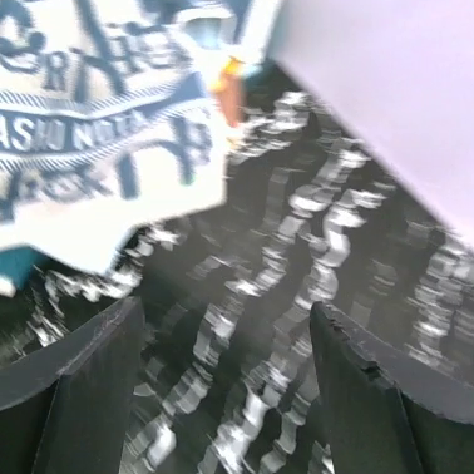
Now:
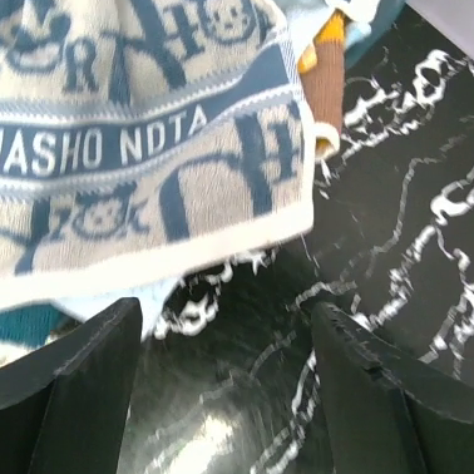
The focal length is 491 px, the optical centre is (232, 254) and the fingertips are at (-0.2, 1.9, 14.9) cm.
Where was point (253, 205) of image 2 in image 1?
[183, 180]
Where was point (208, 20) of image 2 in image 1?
[144, 50]
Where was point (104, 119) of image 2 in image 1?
[67, 114]
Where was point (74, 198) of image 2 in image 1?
[39, 173]
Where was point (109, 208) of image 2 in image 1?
[73, 180]
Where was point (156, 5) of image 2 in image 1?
[105, 35]
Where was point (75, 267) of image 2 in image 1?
[51, 220]
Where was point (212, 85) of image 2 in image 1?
[147, 97]
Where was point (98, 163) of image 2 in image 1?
[62, 146]
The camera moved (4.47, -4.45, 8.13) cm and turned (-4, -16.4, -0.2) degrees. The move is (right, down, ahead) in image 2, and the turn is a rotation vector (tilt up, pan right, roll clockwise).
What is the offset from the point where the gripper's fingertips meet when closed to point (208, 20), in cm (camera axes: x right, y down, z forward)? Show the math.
Same point in image 1: (144, 50)
Lens distortion: small
Without the rotation = (144, 50) rotated by (4, 16.4, 0.2) degrees = (286, 11)
Shift in x = 286 - 208 = 78 px
Pixels from centre = 286 - 232 = 54 px
Depth = (focal length · move right - pixels from centre · move ahead) / shift = (491 · 4.47 - 54 · 8.13) / 78 = (2194.77 - 439.02) / 78 = 1755.75 / 78 = 22.5 cm
Right of the camera = (x - centre x) · depth / focal length = (208 - 232) · 22.5 / 491 = -1.1 cm
Down from the camera = (y - centre y) · depth / focal length = (20 - 254) · 22.5 / 491 = -10.7 cm
Offset = (right, down, depth) - fingertips = (-1.1, -10.7, 22.5) - (-0.2, 1.9, 14.9) = (-0.9, -12.6, 7.6) cm
Between the fingers? no
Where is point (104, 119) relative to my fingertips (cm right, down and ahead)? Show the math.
Same point in image 1: (67, 114)
Lens distortion: small
Without the rotation = (67, 114) rotated by (4, 16.4, 0.2) degrees = (212, 84)
Shift in x = 212 - 104 = 108 px
Pixels from centre = 212 - 232 = -20 px
Depth = (focal length · move right - pixels from centre · move ahead) / shift = (491 · 4.47 - (-20) · 8.13) / 108 = (2194.77 - (-162.6)) / 108 = 2357.37 / 108 = 21.8 cm
Right of the camera = (x - centre x) · depth / focal length = (104 - 232) · 21.8 / 491 = -5.7 cm
Down from the camera = (y - centre y) · depth / focal length = (119 - 254) · 21.8 / 491 = -6.0 cm
Offset = (right, down, depth) - fingertips = (-5.7, -6.0, 21.8) - (-0.2, 1.9, 14.9) = (-5.5, -7.9, 6.9) cm
Between the fingers? no
